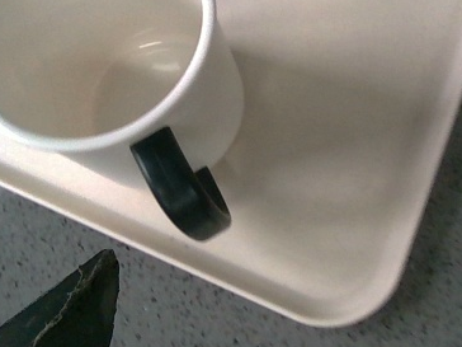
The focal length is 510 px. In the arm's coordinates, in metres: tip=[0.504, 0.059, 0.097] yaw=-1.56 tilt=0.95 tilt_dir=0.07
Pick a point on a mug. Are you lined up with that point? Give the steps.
Mug: pixel (99, 61)
Spot straight below the gripper: (327, 327)
Error right in the picture ≈ -0.115 m
Error up in the picture ≈ 0.126 m
Picture right, in the arm's axes = (cos(yaw), sin(yaw)) = (cos(-1.56), sin(-1.56)) = (0.011, -1.000)
Picture up, in the arm's axes = (-sin(yaw), cos(yaw)) = (1.000, 0.011)
Move = error right * picture right + error up * picture up = -0.115 * (0.011, -1.000) + 0.126 * (1.000, 0.011) = (0.125, 0.116) m
New position = tip + move = (0.504, 0.059) + (0.125, 0.116) = (0.629, 0.175) m
Length of the move = sqrt(0.125^2 + 0.116^2) = 0.171 m
Lined up (within 0.02 m)? 0.171 >= 0.02, so no
